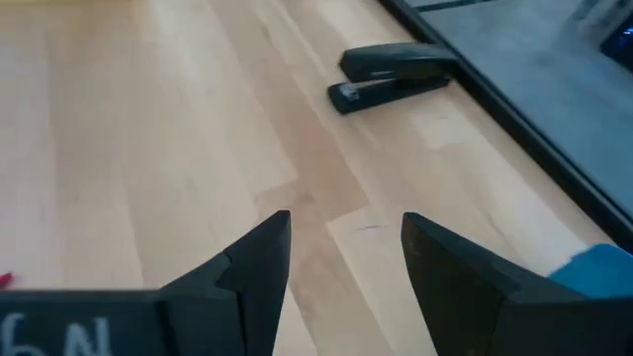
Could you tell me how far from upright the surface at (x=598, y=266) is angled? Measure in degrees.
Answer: approx. 13 deg
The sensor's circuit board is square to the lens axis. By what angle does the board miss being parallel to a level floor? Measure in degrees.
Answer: approx. 35 deg
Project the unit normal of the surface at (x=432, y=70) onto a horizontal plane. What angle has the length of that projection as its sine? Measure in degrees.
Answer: approx. 86 deg
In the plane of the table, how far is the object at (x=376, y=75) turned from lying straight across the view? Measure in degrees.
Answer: approx. 23 deg
